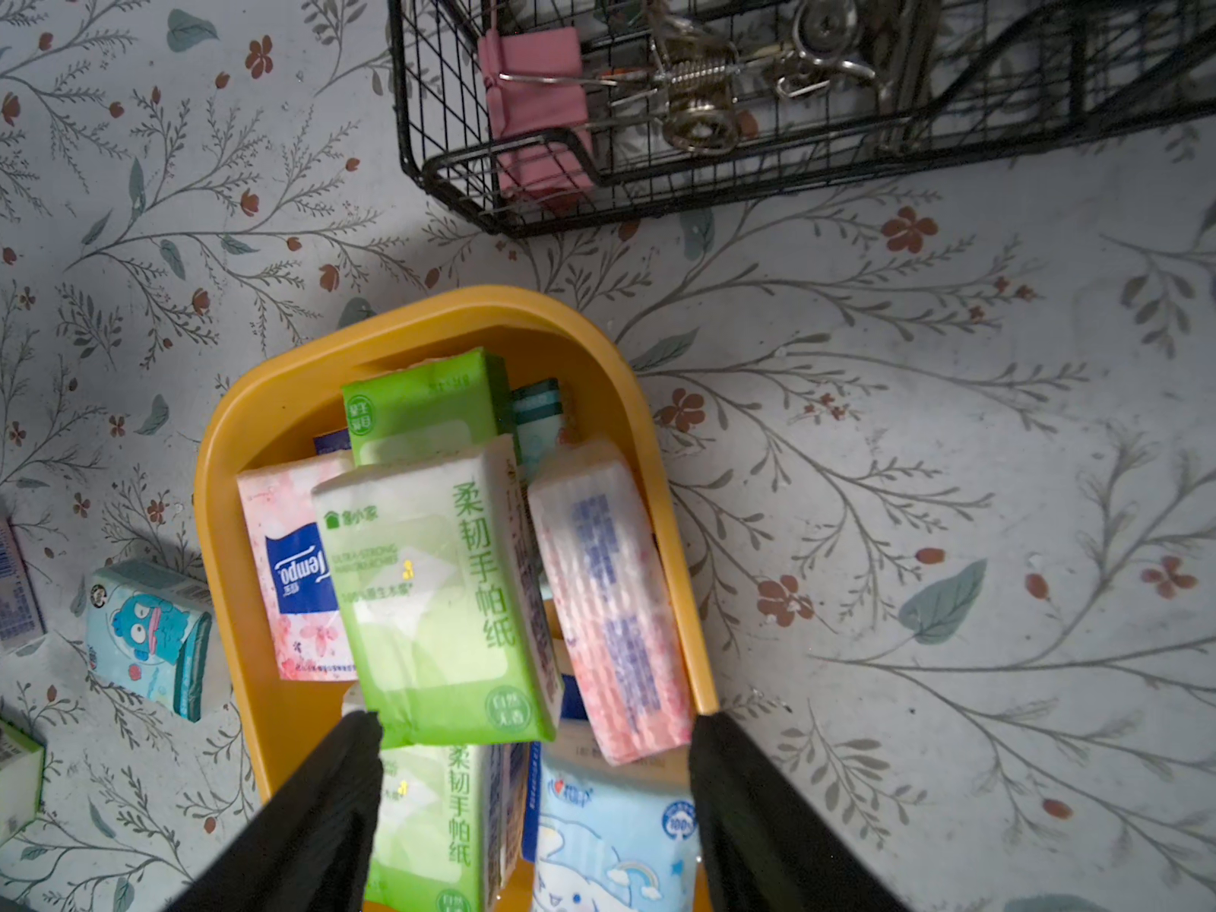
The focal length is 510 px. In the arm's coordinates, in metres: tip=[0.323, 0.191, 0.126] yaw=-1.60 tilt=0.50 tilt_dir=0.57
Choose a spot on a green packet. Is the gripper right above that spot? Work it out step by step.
Green packet: at (424, 530)
Spot straight below the gripper: (593, 638)
Offset right in the picture ~ -0.043 m
Offset up in the picture ~ 0.027 m
Picture right, in the arm's axes = (cos(yaw), sin(yaw)) = (cos(-1.60), sin(-1.60)) = (-0.029, -1.000)
Picture up, in the arm's axes = (-sin(yaw), cos(yaw)) = (1.000, -0.029)
Move = offset right * picture right + offset up * picture up = -0.043 * (-0.029, -1.000) + 0.027 * (1.000, -0.029) = (0.028, 0.042) m
Target = tip + move = (0.323, 0.191) + (0.028, 0.042) = (0.351, 0.233) m
Distance to move = sqrt(0.028**2 + 0.042**2) = 0.050 m
Lined up (within 0.02 m)? 0.050 >= 0.02, so no
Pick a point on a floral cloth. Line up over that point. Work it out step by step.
Floral cloth: at (967, 372)
Spot straight below the gripper: (593, 638)
Offset right in the picture ~ 0.113 m
Offset up in the picture ~ 0.071 m
Picture right, in the arm's axes = (cos(yaw), sin(yaw)) = (cos(-1.60), sin(-1.60)) = (-0.029, -1.000)
Picture up, in the arm's axes = (-sin(yaw), cos(yaw)) = (1.000, -0.029)
Move = offset right * picture right + offset up * picture up = 0.113 * (-0.029, -1.000) + 0.071 * (1.000, -0.029) = (0.068, -0.115) m
Target = tip + move = (0.323, 0.191) + (0.068, -0.115) = (0.391, 0.076) m
Distance to move = sqrt(0.068**2 + (-0.115)**2) = 0.134 m
Lined up before moving (within 0.02 m)? 0.134 >= 0.02, so no
